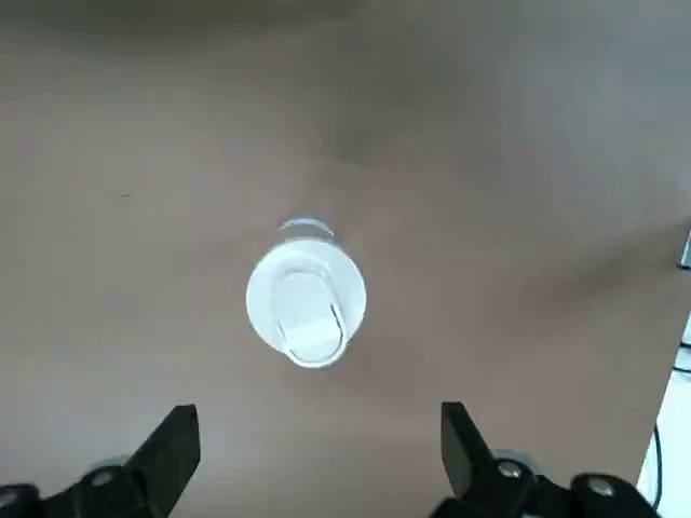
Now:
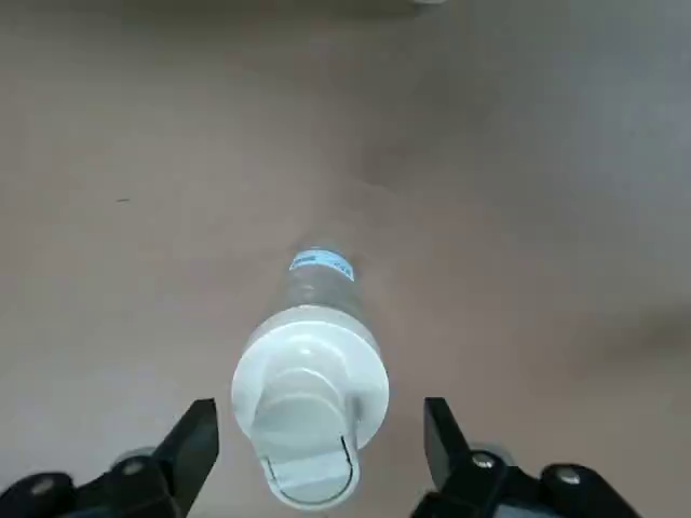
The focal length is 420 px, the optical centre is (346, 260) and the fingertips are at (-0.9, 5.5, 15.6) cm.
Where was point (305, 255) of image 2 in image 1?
[290, 225]
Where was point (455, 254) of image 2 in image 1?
[422, 216]
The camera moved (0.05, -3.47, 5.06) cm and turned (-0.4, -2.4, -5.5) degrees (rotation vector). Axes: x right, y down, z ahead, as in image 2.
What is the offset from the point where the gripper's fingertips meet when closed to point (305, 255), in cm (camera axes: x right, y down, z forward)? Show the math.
In image 1: (290, 225)
Lens distortion: small
With the camera's turn undone = (290, 225) rotated by (0.4, 2.4, 5.5) degrees = (311, 218)
Parallax in y = 218 - 255 = -37 px
Pixels from centre = 218 - 260 = -42 px
Depth = (focal length × move down - pixels from centre × move ahead) / parallax = (420 × (-3.47) - (-42) × 5.06) / (-37) = (-1457.4 - (-212.52)) / (-37) = -1244.88 / (-37) = 33.6 cm
Right of the camera = (x - centre x) × depth / focal length = (305 - 346) × 33.6 / 420 = -3.3 cm
Down from the camera = (y - centre y) × depth / focal length = (255 - 260) × 33.6 / 420 = -0.4 cm
From the fingertips = (right, down, depth) - fingertips = (-3.3, -0.4, 33.6) - (-0.9, 5.5, 15.6) = (-2.4, -5.9, 18.0) cm
Between the fingers? no
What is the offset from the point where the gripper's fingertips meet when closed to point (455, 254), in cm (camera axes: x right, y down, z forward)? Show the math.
In image 1: (422, 216)
Lens distortion: small
With the camera's turn undone = (422, 216) rotated by (0.4, 2.4, 5.5) degrees = (444, 221)
Parallax in y = 221 - 254 = -33 px
Pixels from centre = 221 - 260 = -39 px
Depth = (focal length × move down - pixels from centre × move ahead) / parallax = (420 × (-3.47) - (-39) × 5.06) / (-33) = (-1457.4 - (-197.34)) / (-33) = -1260.06 / (-33) = 38.2 cm
Right of the camera = (x - centre x) × depth / focal length = (455 - 346) × 38.2 / 420 = 9.9 cm
Down from the camera = (y - centre y) × depth / focal length = (254 - 260) × 38.2 / 420 = -0.5 cm
From the fingertips = (right, down, depth) - fingertips = (9.9, -0.5, 38.2) - (-0.9, 5.5, 15.6) = (10.8, -6.0, 22.6) cm
Between the fingers? no
